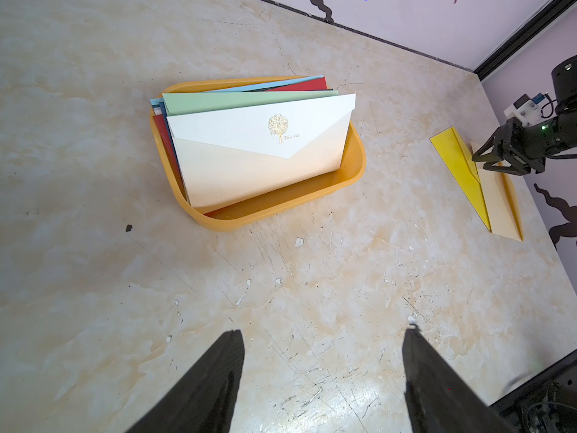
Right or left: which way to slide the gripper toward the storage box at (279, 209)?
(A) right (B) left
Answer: B
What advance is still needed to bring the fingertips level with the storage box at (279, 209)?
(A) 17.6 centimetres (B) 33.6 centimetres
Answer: A
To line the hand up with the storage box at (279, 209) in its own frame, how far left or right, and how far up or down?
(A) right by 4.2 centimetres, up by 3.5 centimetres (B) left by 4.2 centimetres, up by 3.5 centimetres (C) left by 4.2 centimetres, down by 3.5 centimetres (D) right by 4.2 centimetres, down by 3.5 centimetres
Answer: C
